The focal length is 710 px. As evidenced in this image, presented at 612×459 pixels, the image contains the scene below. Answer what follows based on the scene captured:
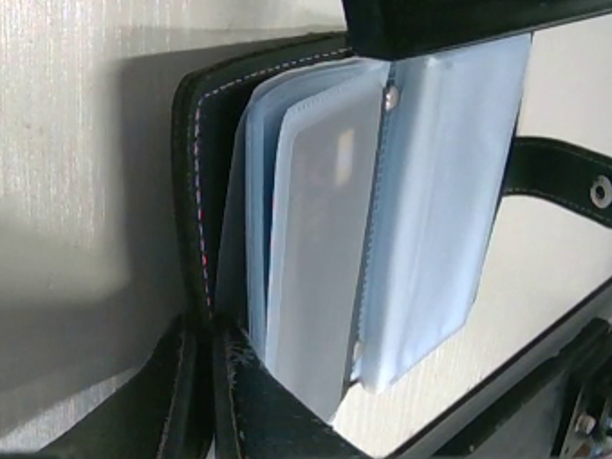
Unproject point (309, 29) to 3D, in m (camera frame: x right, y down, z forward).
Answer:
(0.001, -0.040, 0.149)

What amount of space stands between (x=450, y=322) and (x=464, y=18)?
122 millimetres

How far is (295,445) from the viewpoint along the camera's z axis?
0.086 meters

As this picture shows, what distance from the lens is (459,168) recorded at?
19.1cm

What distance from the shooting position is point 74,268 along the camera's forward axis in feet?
0.408

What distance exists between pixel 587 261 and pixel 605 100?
0.095 m

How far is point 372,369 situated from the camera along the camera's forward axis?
197 mm

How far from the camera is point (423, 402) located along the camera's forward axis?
0.267 meters

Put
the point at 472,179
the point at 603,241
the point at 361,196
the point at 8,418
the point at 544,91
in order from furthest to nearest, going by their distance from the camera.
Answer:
1. the point at 603,241
2. the point at 544,91
3. the point at 472,179
4. the point at 361,196
5. the point at 8,418

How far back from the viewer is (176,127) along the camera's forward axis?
12.6 centimetres

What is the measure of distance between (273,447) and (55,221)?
0.185ft

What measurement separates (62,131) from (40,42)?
14 millimetres

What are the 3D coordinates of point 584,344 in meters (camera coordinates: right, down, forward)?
(0.147, 0.060, 0.403)

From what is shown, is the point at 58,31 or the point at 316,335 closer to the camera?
the point at 58,31

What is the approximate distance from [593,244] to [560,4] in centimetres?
26.7

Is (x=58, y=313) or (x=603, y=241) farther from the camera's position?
(x=603, y=241)

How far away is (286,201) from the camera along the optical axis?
14.0cm

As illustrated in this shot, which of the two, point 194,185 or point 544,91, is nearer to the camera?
point 194,185

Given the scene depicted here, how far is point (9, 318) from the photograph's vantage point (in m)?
0.118

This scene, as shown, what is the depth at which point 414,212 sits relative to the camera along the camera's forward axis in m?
0.178

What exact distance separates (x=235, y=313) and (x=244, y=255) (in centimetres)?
1.2

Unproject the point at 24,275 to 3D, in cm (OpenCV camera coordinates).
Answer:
(-4.5, 0.7, 11.7)

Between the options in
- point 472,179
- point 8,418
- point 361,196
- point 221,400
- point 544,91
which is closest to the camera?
point 221,400
